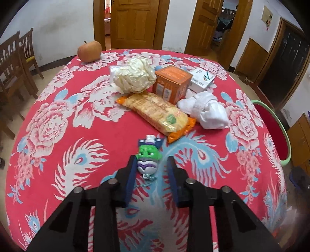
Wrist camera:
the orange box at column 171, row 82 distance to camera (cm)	15.4
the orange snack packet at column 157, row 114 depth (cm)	14.4
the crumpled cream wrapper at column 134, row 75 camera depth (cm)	13.8
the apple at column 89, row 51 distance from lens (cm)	22.9
